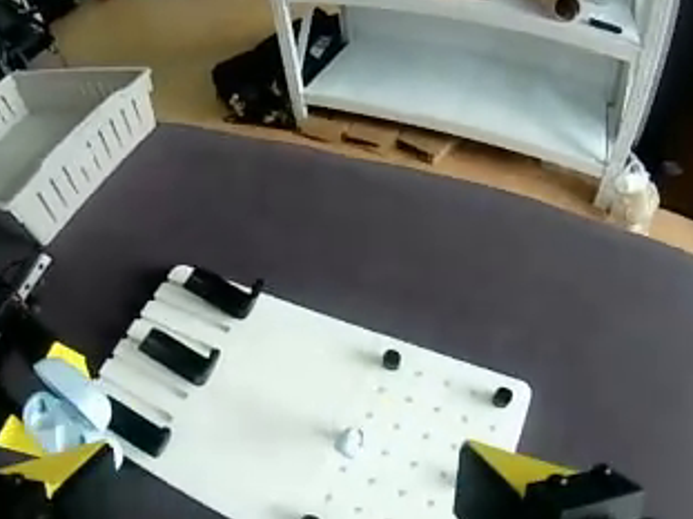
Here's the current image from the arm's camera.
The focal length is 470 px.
Depth estimate for the spot at pixel (10,206), please. Use a full sentence.
=> The distance between the lens and the spot at pixel (10,206) is 363 millimetres.
How far is the spot at pixel (658,299) from me, looking through this camera? Use a full sentence.
=> The spot at pixel (658,299) sits 341 millimetres from the camera.
Need depth of the spot at pixel (511,32) from the camera. Use a full sentence.
=> Along the camera's viewing axis, the spot at pixel (511,32) is 1602 millimetres out.
Please tell me whether the spot at pixel (393,497) or the spot at pixel (194,63) is farther from the camera. Use a full sentence.
=> Measured from the camera, the farther of the spot at pixel (393,497) and the spot at pixel (194,63) is the spot at pixel (194,63).
How far does the spot at pixel (404,480) lie from the point of view of this shot? Use a full sentence.
=> The spot at pixel (404,480) sits 266 millimetres from the camera.
How far does the camera sit from the spot at pixel (636,468)? Use a full sentence.
=> The spot at pixel (636,468) is at a depth of 259 millimetres.
how far between the spot at pixel (10,206) and the spot at pixel (636,468)
Use a full sentence.
=> The estimated distance from the spot at pixel (636,468) to the spot at pixel (10,206) is 567 millimetres.
